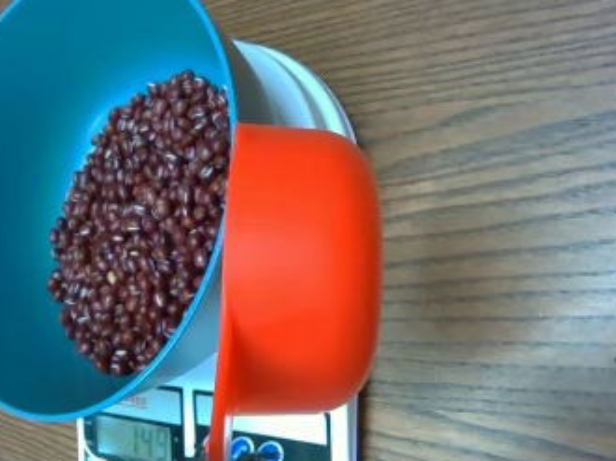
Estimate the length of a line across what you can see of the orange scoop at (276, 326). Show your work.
Actual size: about 2.9 cm
Opposite edges: (222, 322), (375, 334)
Apparent size = sqrt((375 - 222)^2 + (334 - 322)^2) = 153 px
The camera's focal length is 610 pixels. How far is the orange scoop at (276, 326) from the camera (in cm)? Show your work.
Distance = focal length * actual size / apparent size = 610 * 2.9 / 153 = 11.6 cm
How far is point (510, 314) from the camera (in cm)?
22.3
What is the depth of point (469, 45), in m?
0.242
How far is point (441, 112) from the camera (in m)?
0.246
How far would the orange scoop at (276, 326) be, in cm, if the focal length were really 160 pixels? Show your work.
Distance = focal length * actual size / apparent size = 160 * 2.9 / 153 = 3.0 cm
